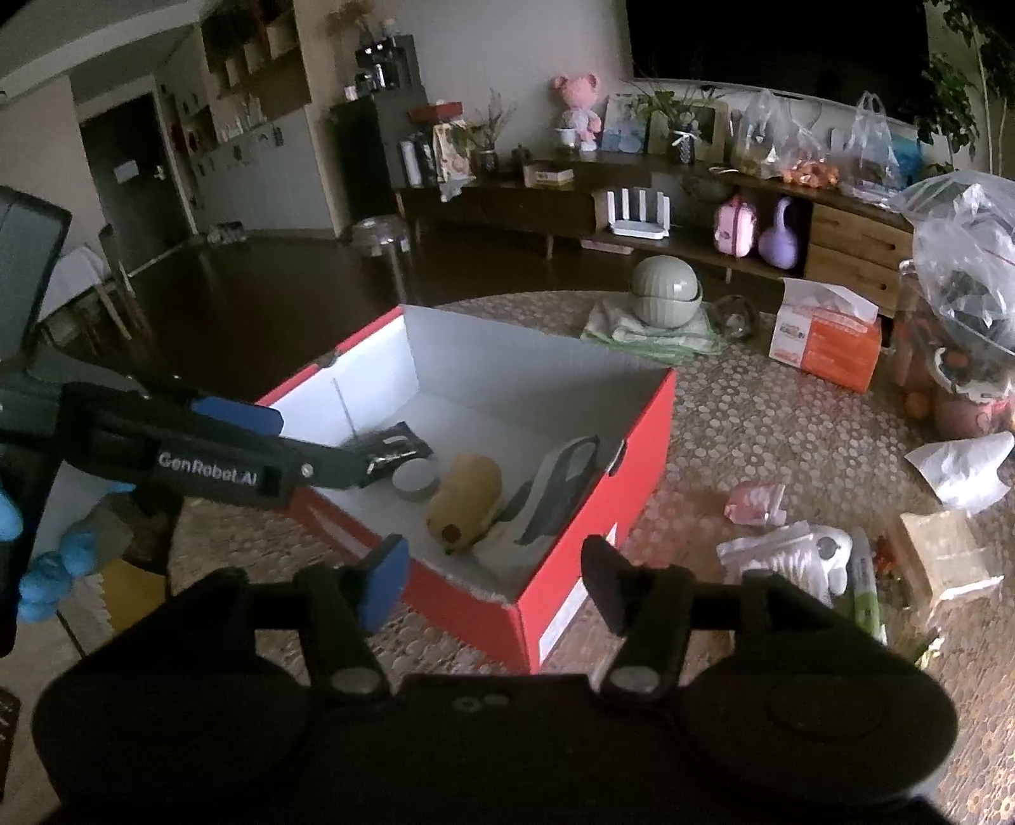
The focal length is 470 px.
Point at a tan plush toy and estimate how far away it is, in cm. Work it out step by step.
Location: (467, 502)
Edges: (442, 544), (492, 460)
Apparent span = sqrt((492 - 442)^2 + (544 - 460)^2) = 98 px
Actual span ≈ 7.4 cm
Depth = focal length * actual span / apparent span = 470 * 7.4 / 98 = 35.5 cm
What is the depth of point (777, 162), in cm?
118.8
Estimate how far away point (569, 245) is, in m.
2.044
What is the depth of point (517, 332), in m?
0.386
